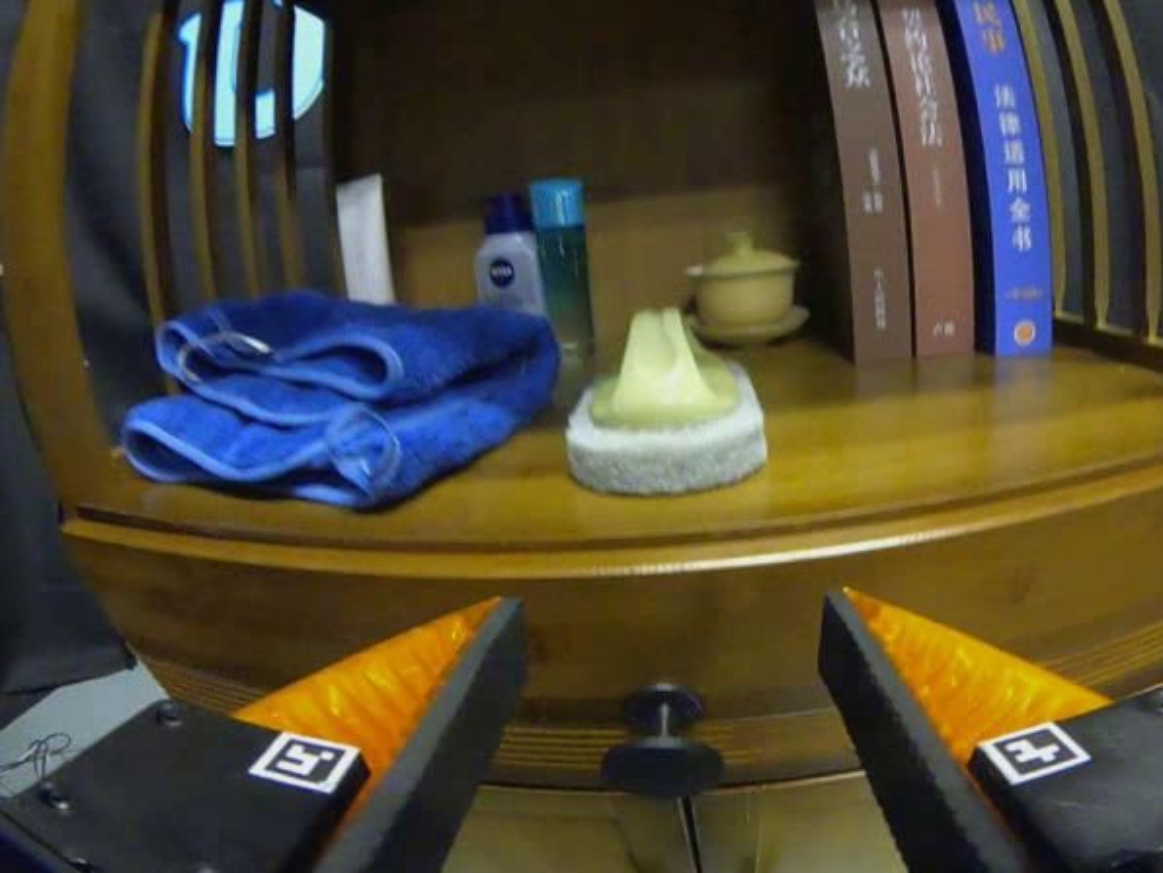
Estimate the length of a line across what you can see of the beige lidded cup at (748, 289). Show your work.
True size ~ 7.3 cm
Endpoints: (690, 301), (795, 280)
Size in pixels = sqrt((795 - 690)**2 + (301 - 280)**2) = 107 px
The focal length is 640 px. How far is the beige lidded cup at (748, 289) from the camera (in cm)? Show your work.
Distance = focal length * true size / size in pixels = 640 * 7.3 / 107 = 43.7 cm
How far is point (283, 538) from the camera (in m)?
0.186
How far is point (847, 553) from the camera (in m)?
0.165
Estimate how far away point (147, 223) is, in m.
0.255
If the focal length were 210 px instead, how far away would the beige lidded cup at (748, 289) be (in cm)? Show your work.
Distance = focal length * true size / size in pixels = 210 * 7.3 / 107 = 14.3 cm
